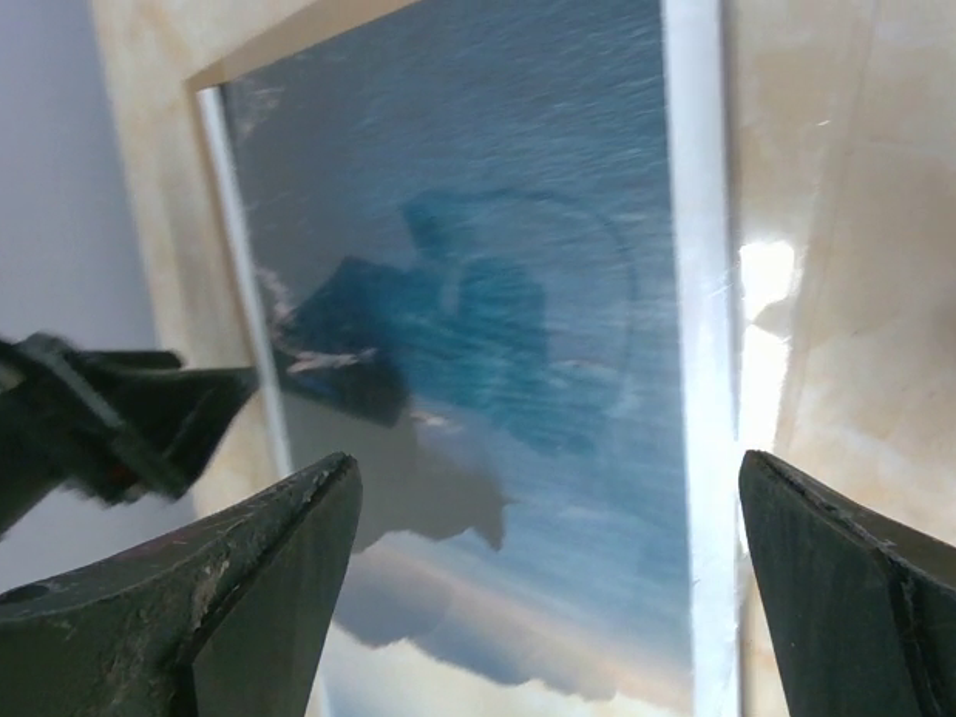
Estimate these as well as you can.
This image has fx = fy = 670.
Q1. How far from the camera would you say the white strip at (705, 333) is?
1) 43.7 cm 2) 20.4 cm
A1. 2) 20.4 cm

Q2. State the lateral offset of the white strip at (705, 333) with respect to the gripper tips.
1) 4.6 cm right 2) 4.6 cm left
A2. 1) 4.6 cm right

